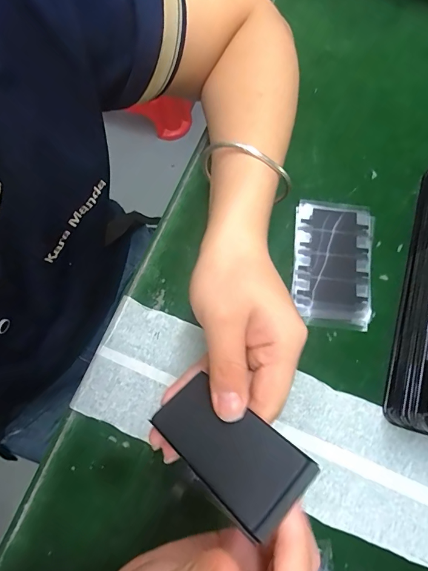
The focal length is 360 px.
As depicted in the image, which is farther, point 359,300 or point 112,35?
point 359,300

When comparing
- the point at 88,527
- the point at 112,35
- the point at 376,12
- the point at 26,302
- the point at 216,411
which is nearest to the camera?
the point at 216,411

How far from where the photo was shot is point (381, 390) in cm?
27.7

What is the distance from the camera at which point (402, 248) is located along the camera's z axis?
12.05 inches

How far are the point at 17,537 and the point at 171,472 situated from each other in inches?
4.44

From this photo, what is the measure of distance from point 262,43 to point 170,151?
0.965 m

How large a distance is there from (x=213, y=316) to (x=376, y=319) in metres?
0.169

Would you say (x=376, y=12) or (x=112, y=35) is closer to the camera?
(x=112, y=35)

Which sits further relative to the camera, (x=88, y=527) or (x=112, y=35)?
(x=88, y=527)

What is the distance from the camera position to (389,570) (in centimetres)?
24.6

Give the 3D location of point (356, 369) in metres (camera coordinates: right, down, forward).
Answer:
(0.111, 0.065, 0.282)

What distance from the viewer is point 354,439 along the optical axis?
0.268 m

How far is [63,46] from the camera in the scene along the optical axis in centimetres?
20.1

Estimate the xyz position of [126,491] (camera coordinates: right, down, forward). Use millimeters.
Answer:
(-62, 146, 258)

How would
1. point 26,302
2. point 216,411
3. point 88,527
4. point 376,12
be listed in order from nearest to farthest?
point 216,411 < point 88,527 < point 26,302 < point 376,12

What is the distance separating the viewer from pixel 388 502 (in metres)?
0.258

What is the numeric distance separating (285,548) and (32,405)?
369mm

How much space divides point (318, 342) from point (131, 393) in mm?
150

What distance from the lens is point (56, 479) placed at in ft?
0.855

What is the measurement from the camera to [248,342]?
18.6cm

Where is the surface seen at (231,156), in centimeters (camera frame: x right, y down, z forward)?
(1.1, -8.4, 23.7)

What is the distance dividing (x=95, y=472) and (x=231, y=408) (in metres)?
0.148

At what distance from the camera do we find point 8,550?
24.8cm
